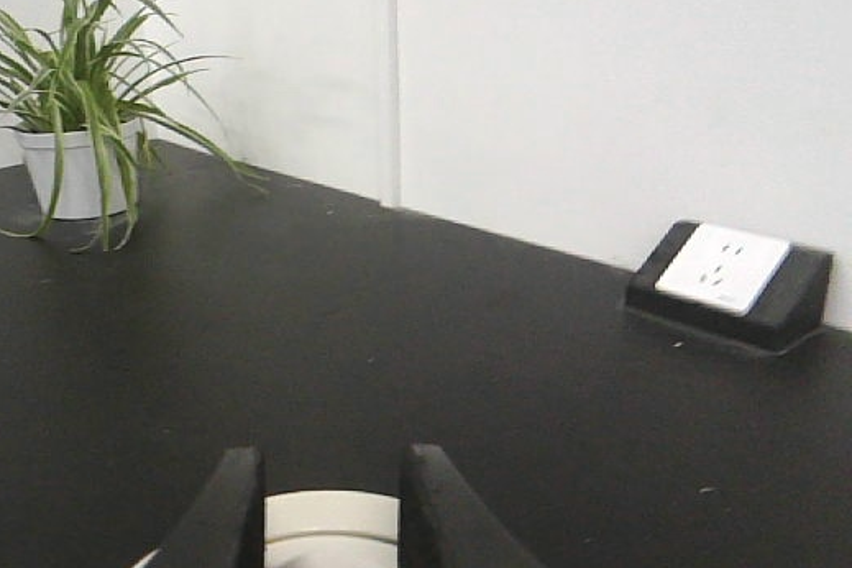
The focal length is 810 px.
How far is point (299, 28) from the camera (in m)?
1.231
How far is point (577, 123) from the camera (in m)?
0.896
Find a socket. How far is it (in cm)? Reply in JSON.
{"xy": [726, 266], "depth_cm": 75.1}
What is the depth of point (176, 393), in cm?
70.0
